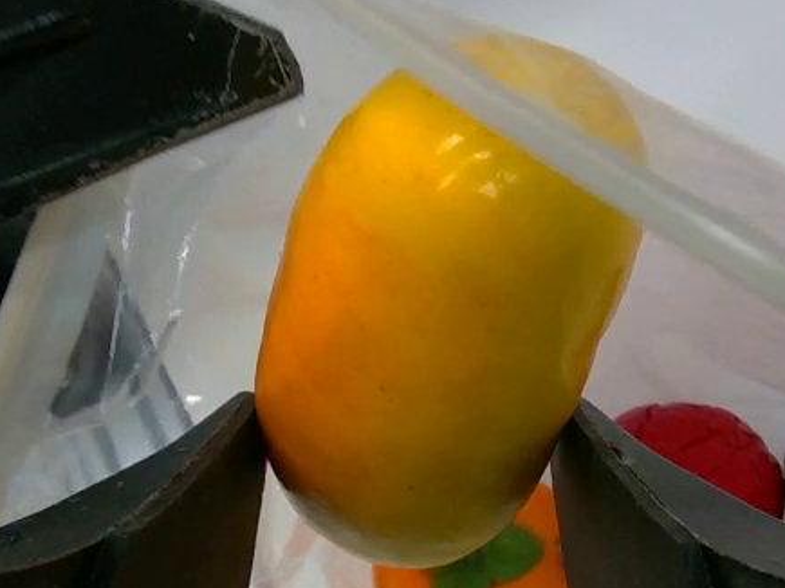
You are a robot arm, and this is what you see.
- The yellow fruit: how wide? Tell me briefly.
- Approximately 5.5 centimeters.
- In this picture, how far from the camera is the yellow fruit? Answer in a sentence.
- It's roughly 9.6 centimeters from the lens.
